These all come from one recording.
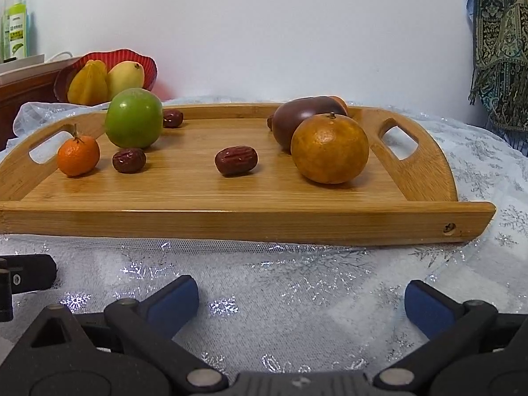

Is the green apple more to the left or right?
Left.
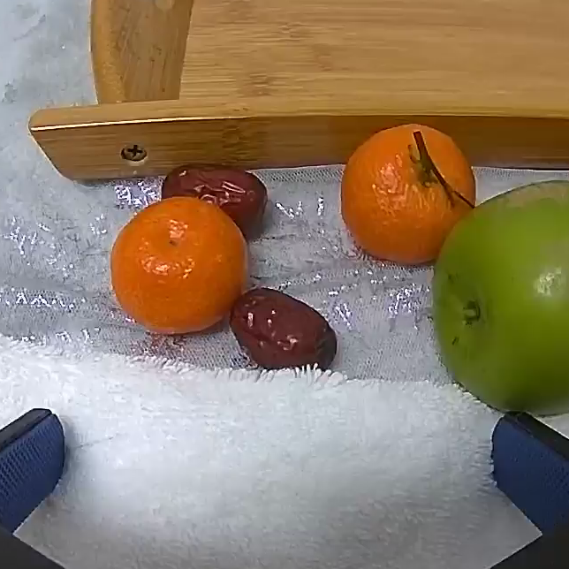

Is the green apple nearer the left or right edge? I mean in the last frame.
Right.
